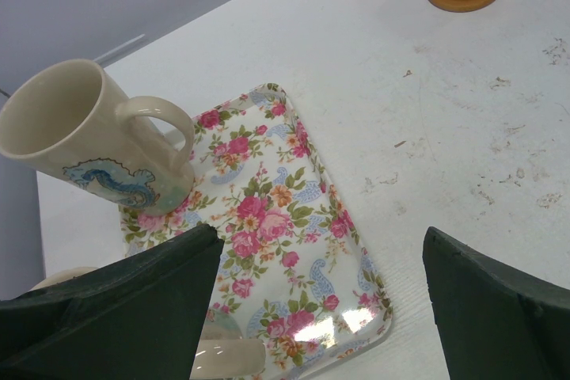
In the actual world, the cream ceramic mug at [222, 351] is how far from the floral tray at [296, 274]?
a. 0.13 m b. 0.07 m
a. 0.13 m

